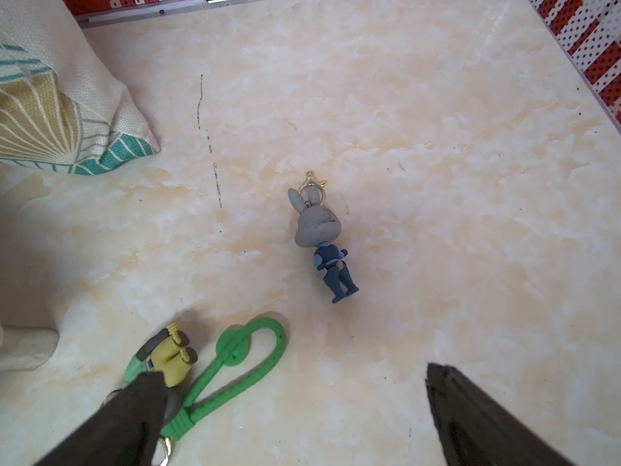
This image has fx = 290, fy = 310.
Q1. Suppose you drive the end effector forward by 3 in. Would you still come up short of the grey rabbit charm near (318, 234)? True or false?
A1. true

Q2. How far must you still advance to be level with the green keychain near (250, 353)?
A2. about 3.1 in

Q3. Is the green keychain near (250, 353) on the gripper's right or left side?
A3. left

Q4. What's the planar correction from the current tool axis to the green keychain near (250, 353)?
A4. left by 1.3 in; down by 2.8 in

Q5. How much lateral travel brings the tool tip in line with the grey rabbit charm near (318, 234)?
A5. right by 0.6 in

